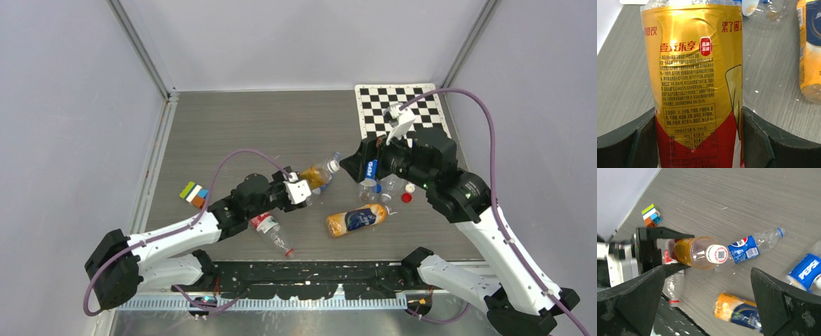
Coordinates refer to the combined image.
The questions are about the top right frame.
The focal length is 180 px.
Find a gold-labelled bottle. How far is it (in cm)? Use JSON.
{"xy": [698, 69], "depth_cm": 9.3}
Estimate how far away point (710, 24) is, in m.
0.089
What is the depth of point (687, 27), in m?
0.088
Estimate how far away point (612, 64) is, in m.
0.511
